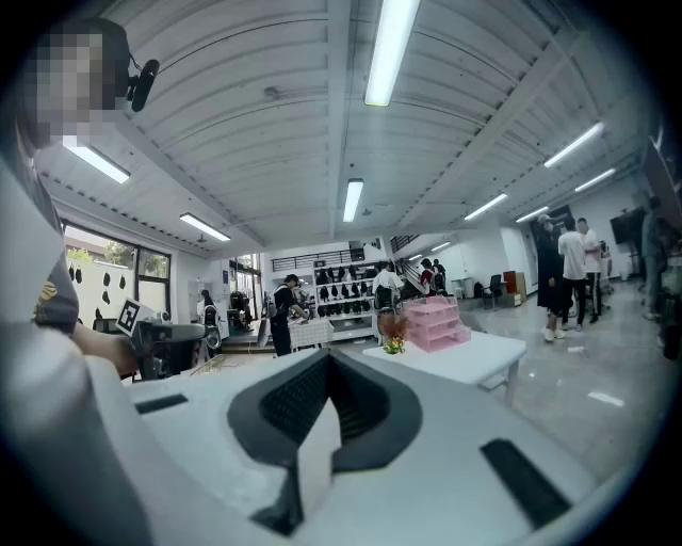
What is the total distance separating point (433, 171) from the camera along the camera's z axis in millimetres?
2111

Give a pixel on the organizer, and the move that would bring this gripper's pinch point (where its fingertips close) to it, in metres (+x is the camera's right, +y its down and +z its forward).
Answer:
(437,324), offset (0.577, 0.231, 0.660)

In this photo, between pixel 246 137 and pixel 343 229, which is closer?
pixel 246 137

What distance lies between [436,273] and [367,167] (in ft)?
8.43

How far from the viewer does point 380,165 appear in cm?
202.1

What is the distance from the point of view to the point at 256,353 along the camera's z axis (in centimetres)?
339.1

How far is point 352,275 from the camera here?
3.75 metres

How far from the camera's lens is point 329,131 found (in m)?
1.30

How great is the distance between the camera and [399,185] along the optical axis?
249.1cm

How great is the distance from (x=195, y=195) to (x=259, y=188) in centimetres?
92.0

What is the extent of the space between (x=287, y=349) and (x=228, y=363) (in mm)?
1621

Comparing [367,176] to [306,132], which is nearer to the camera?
[306,132]

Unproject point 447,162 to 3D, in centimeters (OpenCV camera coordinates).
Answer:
(175.8, -169.5, 188.6)

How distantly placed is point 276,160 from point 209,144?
2.636 ft

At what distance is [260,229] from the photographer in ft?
11.49

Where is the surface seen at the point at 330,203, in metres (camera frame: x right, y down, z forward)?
(-0.032, -1.198, 2.644)

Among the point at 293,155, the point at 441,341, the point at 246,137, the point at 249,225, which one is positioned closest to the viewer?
the point at 441,341

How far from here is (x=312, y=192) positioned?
2465mm
